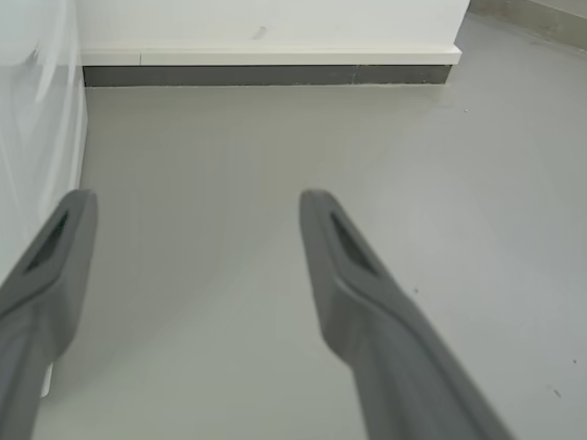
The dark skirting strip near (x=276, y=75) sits 95.6 cm from the camera.
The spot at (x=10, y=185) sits 33.6 cm from the camera.
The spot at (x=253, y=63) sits 91.0 cm from the camera.
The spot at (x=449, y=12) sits 93.9 cm from the camera.
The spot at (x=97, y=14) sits 79.7 cm from the camera.
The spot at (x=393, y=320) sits 8.5 cm from the camera.
